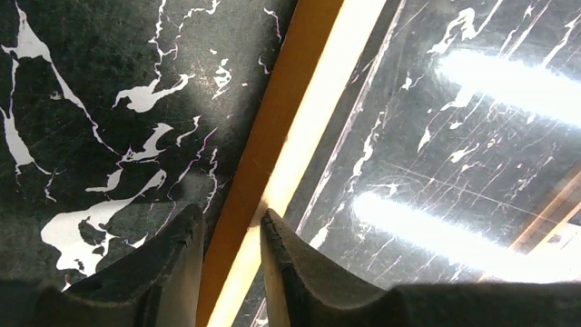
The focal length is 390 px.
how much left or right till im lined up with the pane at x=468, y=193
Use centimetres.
15.9 centimetres right.
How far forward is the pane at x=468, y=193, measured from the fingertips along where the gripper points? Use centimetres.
7.2 centimetres.
